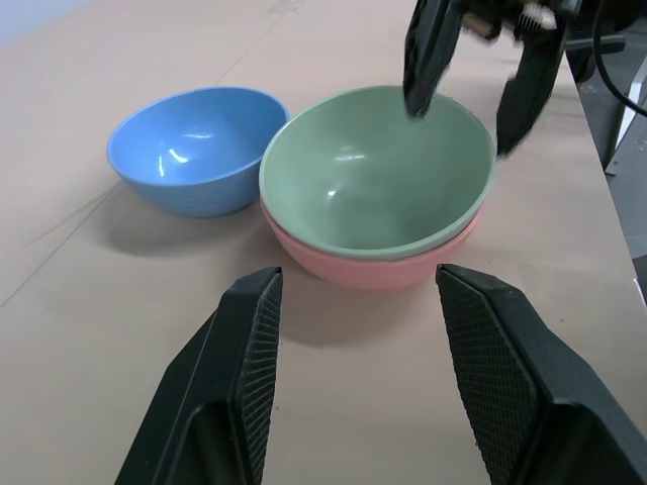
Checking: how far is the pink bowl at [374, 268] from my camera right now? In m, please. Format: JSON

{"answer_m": 0.20}

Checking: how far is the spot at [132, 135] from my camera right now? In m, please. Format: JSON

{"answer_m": 0.33}

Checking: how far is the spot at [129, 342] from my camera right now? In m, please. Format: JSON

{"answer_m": 0.24}

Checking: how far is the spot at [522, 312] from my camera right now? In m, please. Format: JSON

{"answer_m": 0.07}

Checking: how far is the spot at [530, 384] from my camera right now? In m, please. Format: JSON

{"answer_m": 0.06}

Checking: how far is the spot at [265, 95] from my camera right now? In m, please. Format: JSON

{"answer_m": 0.32}

